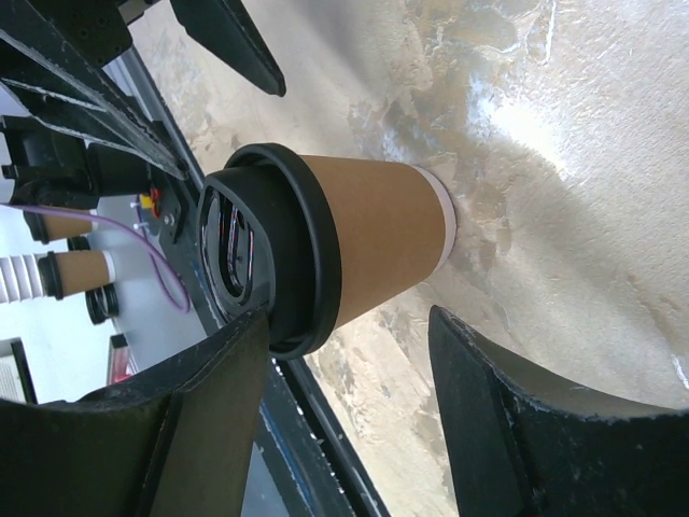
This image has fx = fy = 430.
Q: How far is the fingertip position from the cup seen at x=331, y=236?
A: That's about 1.1in.
